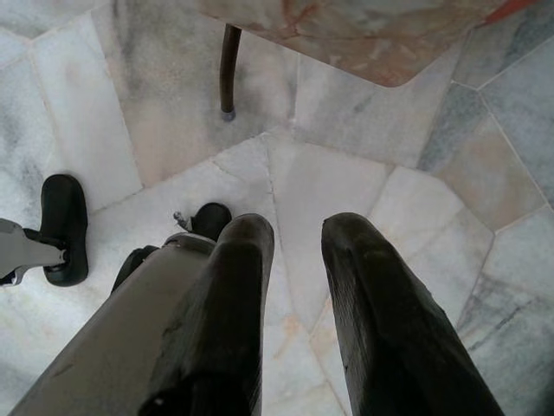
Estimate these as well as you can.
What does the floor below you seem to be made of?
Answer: It seems to be made of irregularly cut marble or similar polished stone pieces.
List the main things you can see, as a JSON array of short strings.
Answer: ["two dark gripper fingers", "stone tile floor", "black wheel or foot on a grey support", "grey base part", "thin brown curved leg or rod", "mottled reddish and grey-green surface at the top"]
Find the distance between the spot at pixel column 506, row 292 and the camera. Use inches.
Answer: 27.6
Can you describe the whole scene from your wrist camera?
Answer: You are looking down at a floor of pale, grey and pinkish stone pieces, with your two dark gripper fingers reaching in from the bottom. On the left are grey parts with black wheels or feet, possibly belonging to a mobile base. At the top, a mottled reddish and grey-green surface hangs over the floor, with a thin brown rod or leg beside it.
